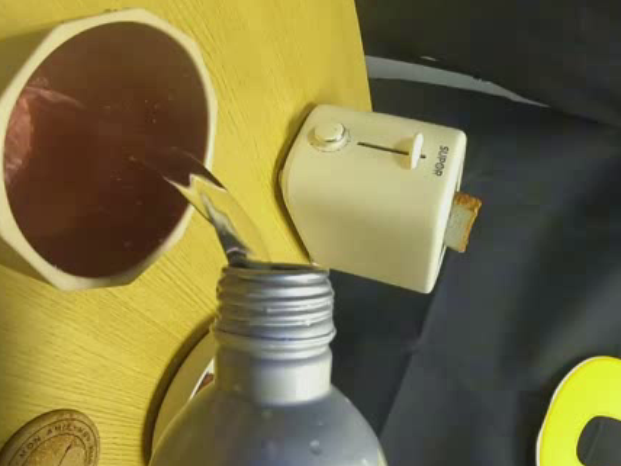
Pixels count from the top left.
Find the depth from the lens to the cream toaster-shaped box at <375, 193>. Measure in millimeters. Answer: 418 mm
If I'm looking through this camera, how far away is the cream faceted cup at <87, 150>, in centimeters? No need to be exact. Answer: 15 cm
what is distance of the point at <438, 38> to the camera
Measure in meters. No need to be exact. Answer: 0.80 m
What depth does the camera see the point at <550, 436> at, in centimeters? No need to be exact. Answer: 59 cm
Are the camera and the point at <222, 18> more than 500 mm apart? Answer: no
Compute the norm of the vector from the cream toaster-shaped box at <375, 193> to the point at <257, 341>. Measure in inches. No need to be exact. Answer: 13 in
